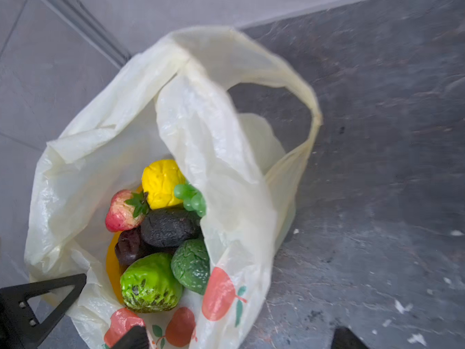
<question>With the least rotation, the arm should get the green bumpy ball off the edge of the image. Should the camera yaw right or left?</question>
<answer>right</answer>
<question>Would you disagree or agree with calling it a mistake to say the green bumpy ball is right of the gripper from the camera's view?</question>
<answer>agree</answer>
